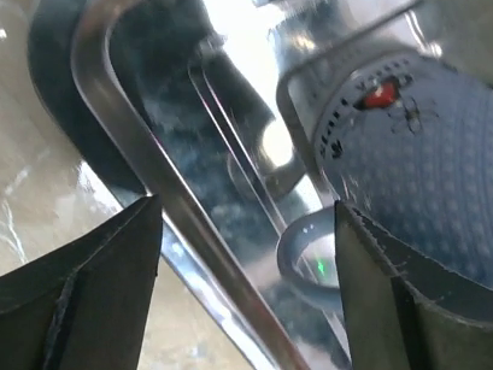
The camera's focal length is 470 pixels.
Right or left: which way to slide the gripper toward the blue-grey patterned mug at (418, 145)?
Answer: right
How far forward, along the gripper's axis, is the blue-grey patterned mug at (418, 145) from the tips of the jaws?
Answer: about 0.9 centimeters
